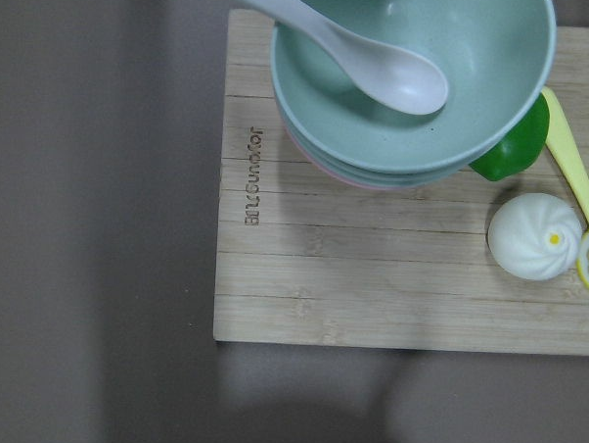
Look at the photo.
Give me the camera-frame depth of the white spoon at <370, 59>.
26.0 cm from the camera.
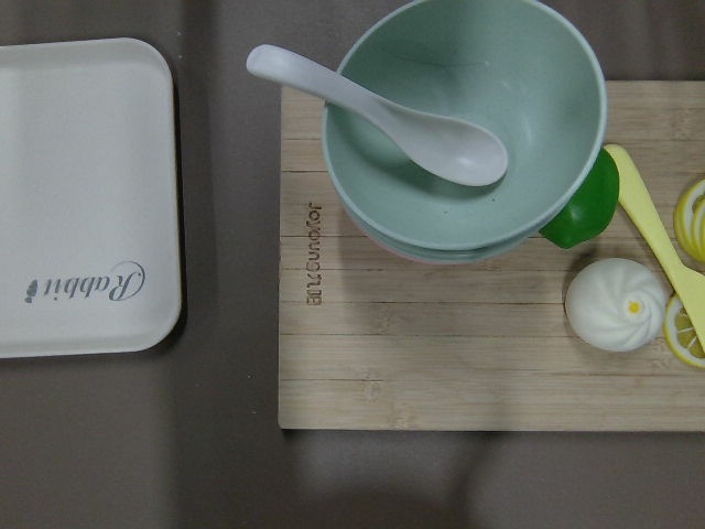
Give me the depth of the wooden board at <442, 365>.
35.0 cm from the camera.
